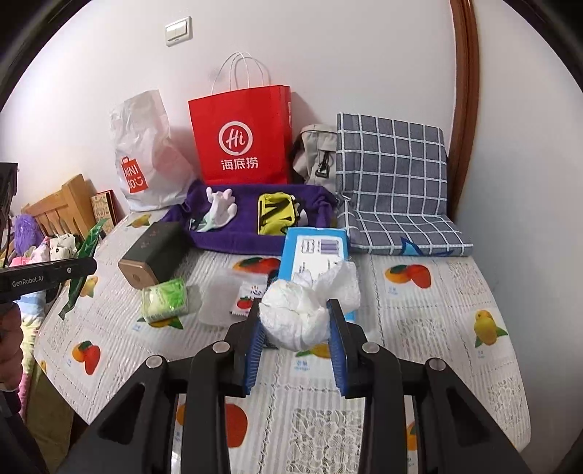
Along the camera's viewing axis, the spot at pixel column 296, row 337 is ten centimetres out.
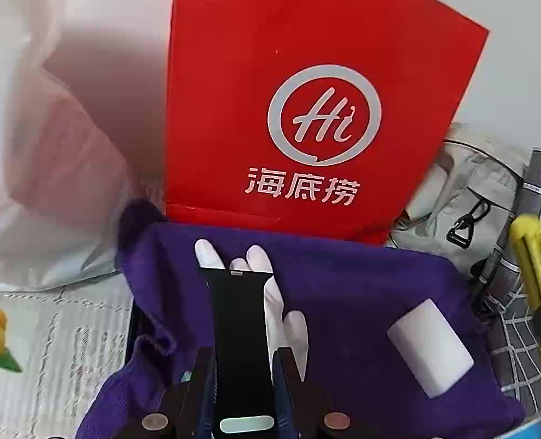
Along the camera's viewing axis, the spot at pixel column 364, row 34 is nineteen centimetres out.
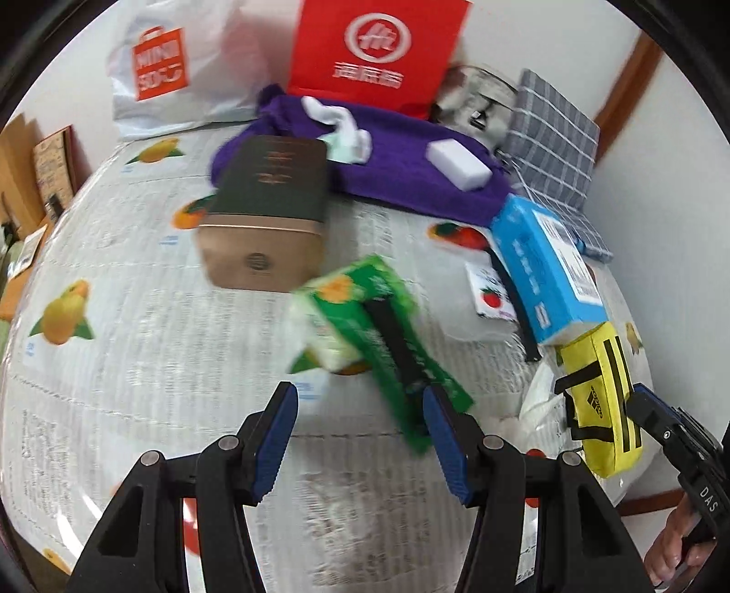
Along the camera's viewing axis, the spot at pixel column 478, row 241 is twenty-eight centimetres out.
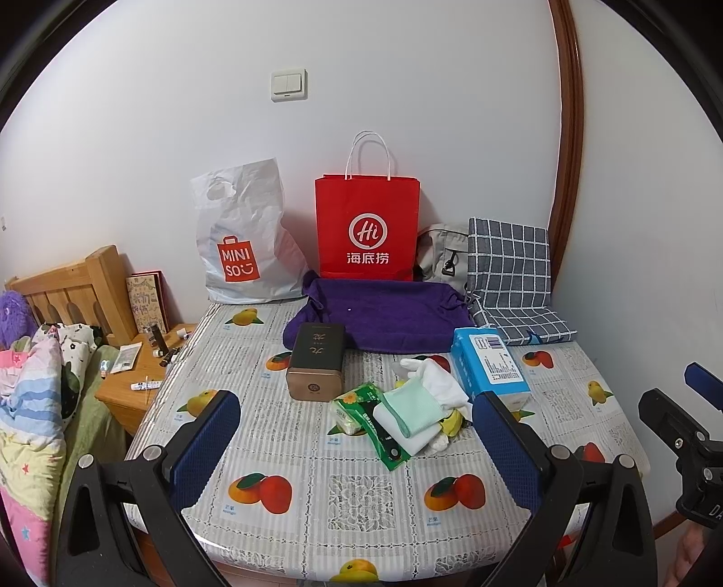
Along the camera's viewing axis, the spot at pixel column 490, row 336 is forty-six centimetres out.
